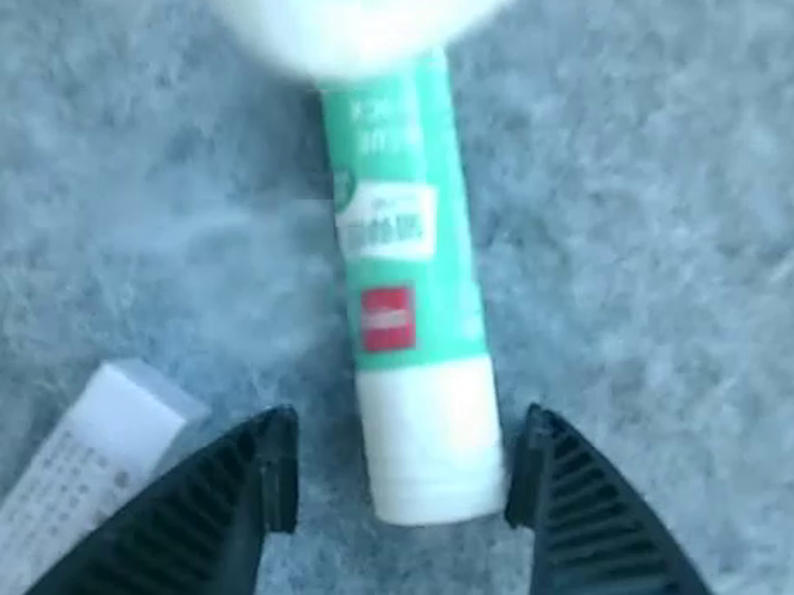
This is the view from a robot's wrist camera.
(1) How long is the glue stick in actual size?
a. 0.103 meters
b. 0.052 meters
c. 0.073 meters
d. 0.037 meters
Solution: c
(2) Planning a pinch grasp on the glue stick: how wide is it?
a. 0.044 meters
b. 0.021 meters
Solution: b
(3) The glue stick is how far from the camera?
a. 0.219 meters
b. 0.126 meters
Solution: b
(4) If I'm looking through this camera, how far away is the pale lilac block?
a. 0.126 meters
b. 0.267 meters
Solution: a
